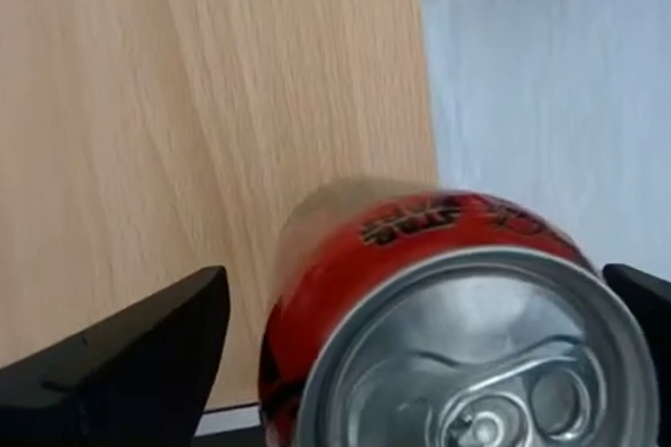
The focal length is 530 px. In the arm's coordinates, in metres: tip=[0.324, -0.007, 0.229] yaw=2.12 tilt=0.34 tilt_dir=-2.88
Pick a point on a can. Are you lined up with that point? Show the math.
Can: pixel (473, 364)
Where the gripper would land: (421, 303)
Error right in the image ≈ 0.000 m
Error up in the image ≈ -0.001 m
Image right, in the arm's axes = (cos(yaw), sin(yaw)) = (cos(2.12), sin(2.12)) = (-0.522, 0.853)
Image up, in the arm's axes = (-sin(yaw), cos(yaw)) = (-0.853, -0.522)
Move = error right × image right + error up × image up = 0.000 × (-0.522, 0.853) + (-0.001) × (-0.853, -0.522) = (0.001, 0.001) m
New position = tip + move = (0.324, -0.007) + (0.001, 0.001) = (0.325, -0.006) m
Length of the move = √(0.001² + 0.001²) = 0.001 m
Lined up (within 0.02 m)? 0.001 < 0.02, so yes
